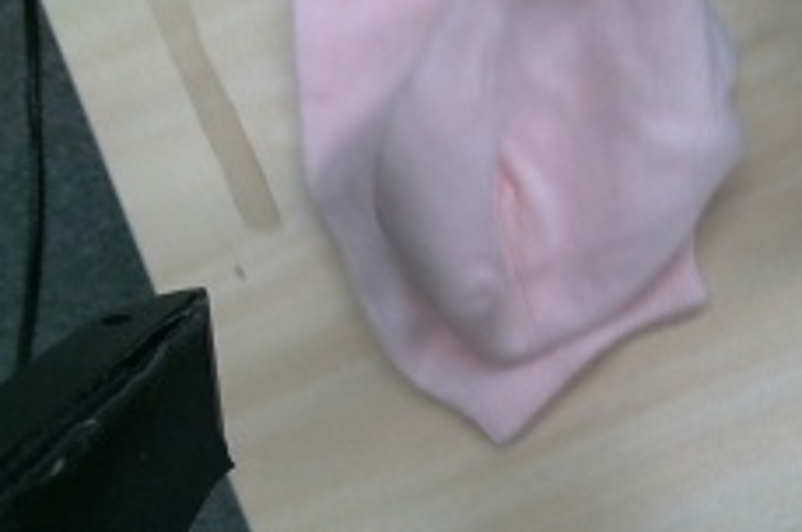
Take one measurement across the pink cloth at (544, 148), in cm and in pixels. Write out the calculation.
Real size ≈ 11.2 cm
Endpoints: (302, 148), (737, 148)
Apparent size = 737 - 302 = 435 px
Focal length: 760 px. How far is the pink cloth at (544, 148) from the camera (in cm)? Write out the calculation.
Depth = focal length × real size / apparent size = 760 × 11.2 / 435 = 19.6 cm
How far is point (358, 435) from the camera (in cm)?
19.1
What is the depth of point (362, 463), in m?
0.190
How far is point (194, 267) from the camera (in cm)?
19.4
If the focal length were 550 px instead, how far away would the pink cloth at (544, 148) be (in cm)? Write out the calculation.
Depth = focal length × real size / apparent size = 550 × 11.2 / 435 = 14.2 cm
